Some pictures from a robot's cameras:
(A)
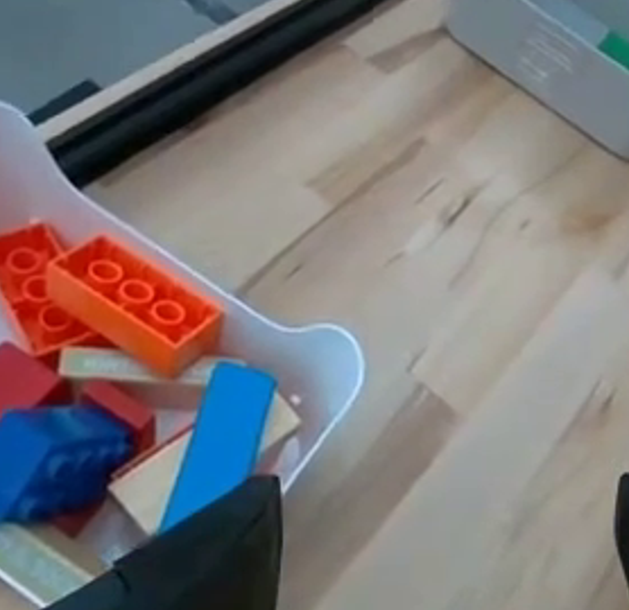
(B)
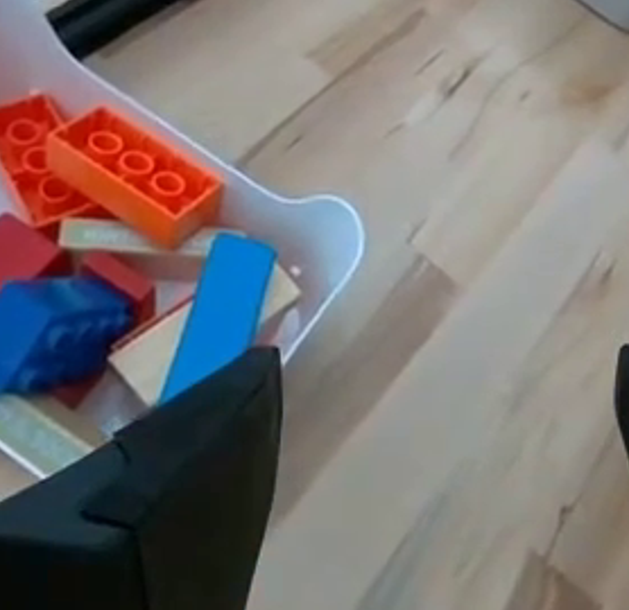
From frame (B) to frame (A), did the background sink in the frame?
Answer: yes
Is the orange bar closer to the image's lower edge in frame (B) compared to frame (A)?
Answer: no
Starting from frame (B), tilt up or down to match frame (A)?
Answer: up
